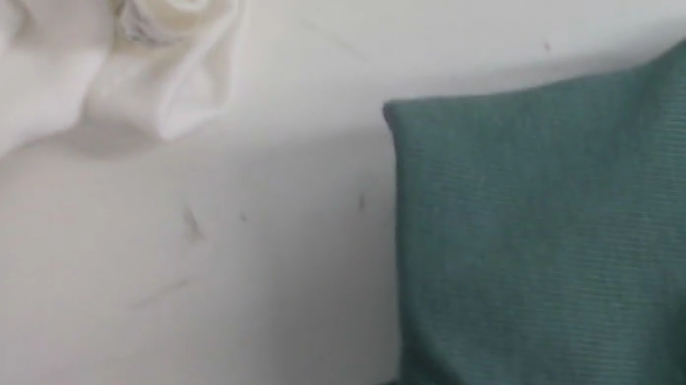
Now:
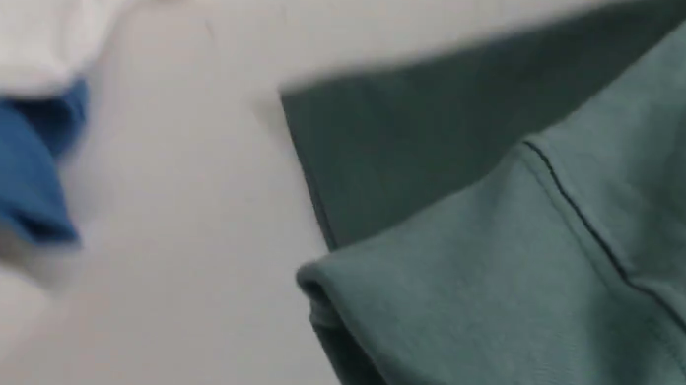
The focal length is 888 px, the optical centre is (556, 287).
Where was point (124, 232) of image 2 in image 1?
out of view
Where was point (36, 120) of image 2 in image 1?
out of view
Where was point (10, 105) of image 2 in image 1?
out of view
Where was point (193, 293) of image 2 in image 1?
out of view
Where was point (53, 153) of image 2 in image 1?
out of view
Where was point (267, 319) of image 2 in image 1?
out of view
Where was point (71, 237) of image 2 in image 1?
out of view
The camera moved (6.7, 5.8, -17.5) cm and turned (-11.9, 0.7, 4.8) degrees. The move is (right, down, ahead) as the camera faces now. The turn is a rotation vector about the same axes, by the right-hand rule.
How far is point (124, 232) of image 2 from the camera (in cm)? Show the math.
Match in image 1: out of view, so can't triangulate
Depth: about 30.1 cm
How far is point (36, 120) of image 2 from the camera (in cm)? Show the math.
Match in image 1: out of view, so can't triangulate
Depth: about 29.2 cm
